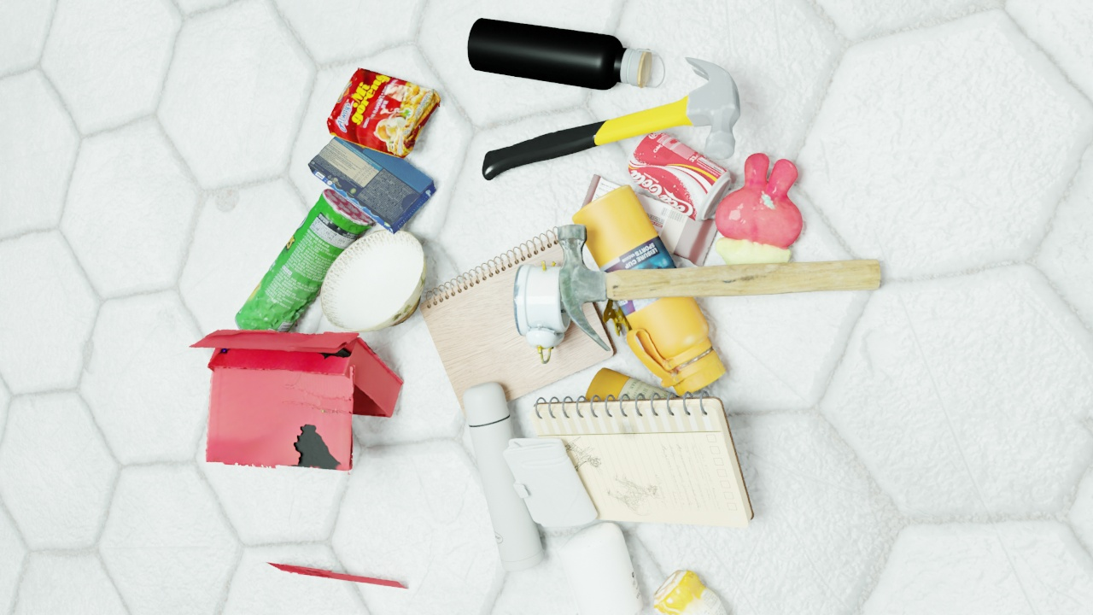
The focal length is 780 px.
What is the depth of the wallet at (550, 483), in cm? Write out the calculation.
Opposite edges: (524, 438), (569, 528)
Real size parallel to the image plane ≈ 11.5 cm
Apparent size = √((569 - 524)² + (528 - 438)²) = 101 px
Depth = focal length · real size / apparent size = 780 · 11.5 / 101 = 88.8 cm
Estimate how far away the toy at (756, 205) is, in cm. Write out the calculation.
Opposite edges: (758, 152), (758, 263)
Real size parallel to the image plane ≈ 11.9 cm
Apparent size = 263 - 152 = 111 px
Depth = focal length · real size / apparent size = 780 · 11.9 / 111 = 83.6 cm
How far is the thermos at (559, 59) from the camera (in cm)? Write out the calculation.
Opposite edges: (467, 41), (653, 70)
Real size parallel to the image plane ≈ 21.7 cm
Apparent size = √((653 - 467)² + (70 - 41)²) = 188 px
Depth = focal length · real size / apparent size = 780 · 21.7 / 188 = 90.0 cm
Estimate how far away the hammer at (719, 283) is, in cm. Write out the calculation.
Opposite edges: (558, 242), (881, 281)
Real size parallel to the image plane ≈ 33.8 cm
Apparent size = √((881 - 558)² + (281 - 242)²) = 325 px
Depth = focal length · real size / apparent size = 780 · 33.8 / 325 = 81.1 cm
